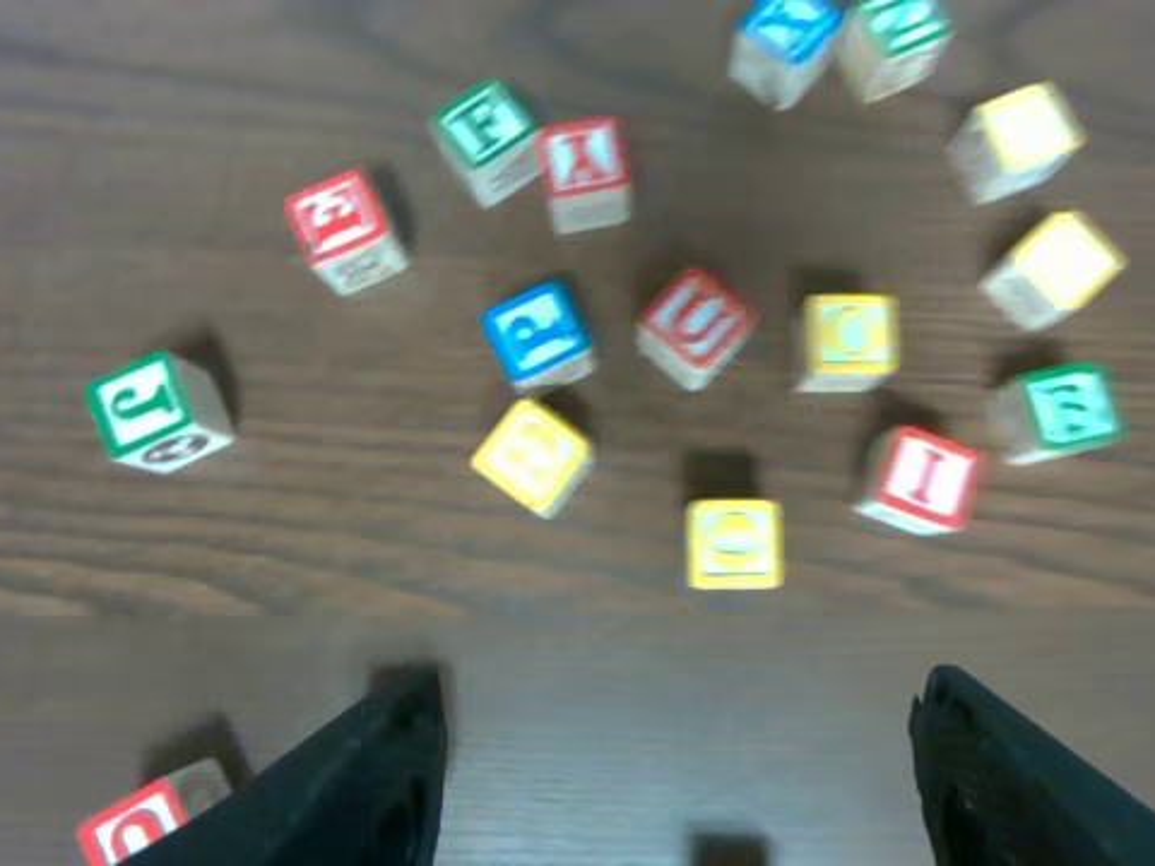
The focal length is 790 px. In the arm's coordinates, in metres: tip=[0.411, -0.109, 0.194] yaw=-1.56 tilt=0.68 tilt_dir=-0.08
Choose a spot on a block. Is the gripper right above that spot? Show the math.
Block: at (157, 407)
Where the gripper would land: (631, 640)
Gap right in the picture ≈ -0.165 m
Gap up in the picture ≈ 0.078 m
Picture right, in the arm's axes = (cos(yaw), sin(yaw)) = (cos(-1.56), sin(-1.56)) = (0.011, -1.000)
Picture up, in the arm's axes = (-sin(yaw), cos(yaw)) = (1.000, 0.011)
Move = gap right * picture right + gap up * picture up = -0.165 * (0.011, -1.000) + 0.078 * (1.000, 0.011) = (0.076, 0.166) m
Target = tip + move = (0.411, -0.109) + (0.076, 0.166) = (0.487, 0.057) m
Distance to move = sqrt(0.076^2 + 0.166^2) = 0.183 m
Lined up (within 0.02 m)? 0.183 >= 0.02, so no
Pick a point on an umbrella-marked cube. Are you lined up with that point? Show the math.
Umbrella-marked cube: at (1062, 263)
Where the gripper would land: (631, 640)
Gap right in the picture ≈ 0.160 m
Gap up in the picture ≈ 0.140 m
Picture right, in the arm's axes = (cos(yaw), sin(yaw)) = (cos(-1.56), sin(-1.56)) = (0.011, -1.000)
Picture up, in the arm's axes = (-sin(yaw), cos(yaw)) = (1.000, 0.011)
Move = gap right * picture right + gap up * picture up = 0.160 * (0.011, -1.000) + 0.140 * (1.000, 0.011) = (0.142, -0.158) m
Target = tip + move = (0.411, -0.109) + (0.142, -0.158) = (0.553, -0.267) m
Distance to move = sqrt(0.142^2 + (-0.158)^2) = 0.212 m
Lined up (within 0.02 m)? 0.212 >= 0.02, so no
